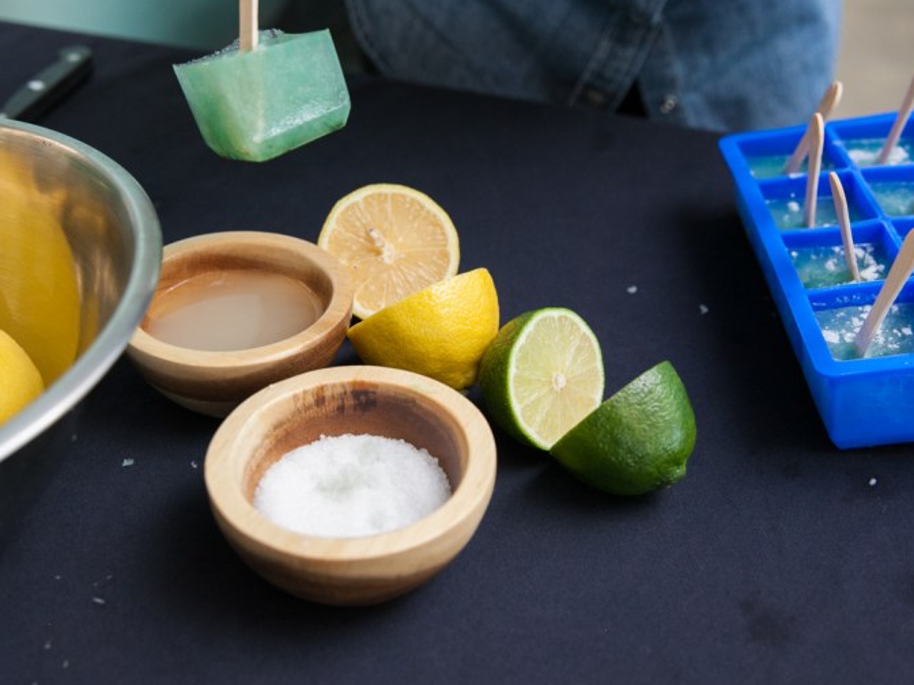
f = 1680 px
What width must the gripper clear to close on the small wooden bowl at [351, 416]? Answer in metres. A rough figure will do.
0.11 meters.
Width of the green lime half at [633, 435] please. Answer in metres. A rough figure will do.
0.05 meters.
